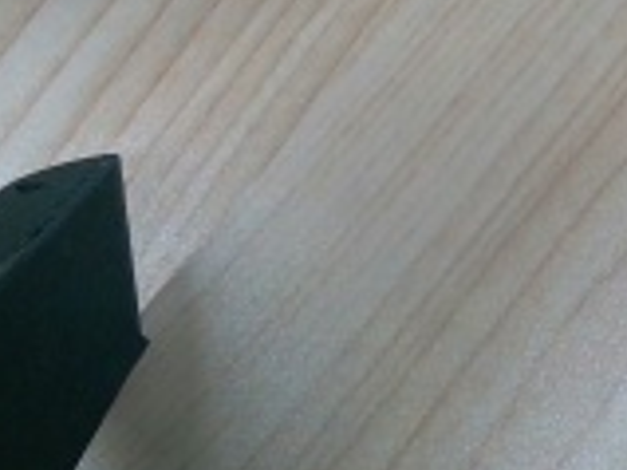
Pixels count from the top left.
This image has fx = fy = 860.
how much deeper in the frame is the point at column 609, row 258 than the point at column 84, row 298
approximately 2.1 cm
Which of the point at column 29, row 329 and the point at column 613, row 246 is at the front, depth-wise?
the point at column 29, row 329
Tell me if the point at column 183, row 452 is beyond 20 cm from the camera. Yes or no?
no
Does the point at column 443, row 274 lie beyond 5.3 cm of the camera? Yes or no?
yes
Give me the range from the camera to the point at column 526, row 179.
approximately 10.9 cm
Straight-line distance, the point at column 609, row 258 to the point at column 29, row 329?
approximately 6.7 cm
